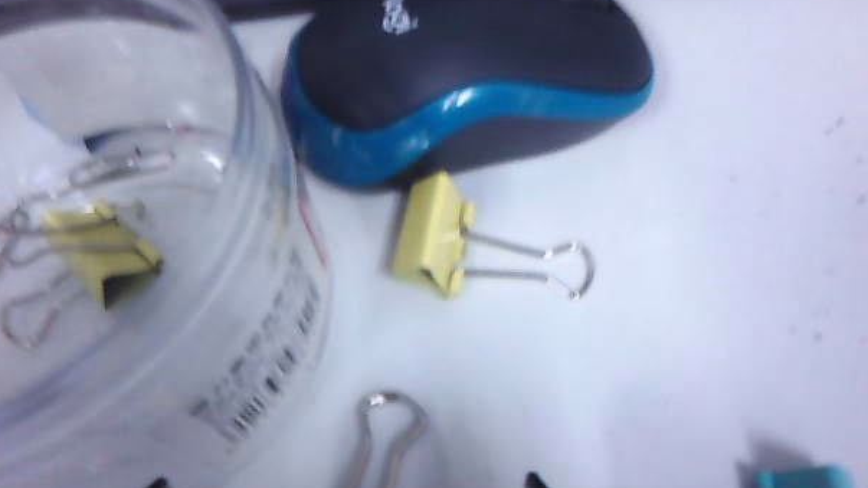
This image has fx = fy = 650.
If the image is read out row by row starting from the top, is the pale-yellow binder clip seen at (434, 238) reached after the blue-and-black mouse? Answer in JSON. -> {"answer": "yes"}
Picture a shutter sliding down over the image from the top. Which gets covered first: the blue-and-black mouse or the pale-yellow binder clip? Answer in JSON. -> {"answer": "the blue-and-black mouse"}
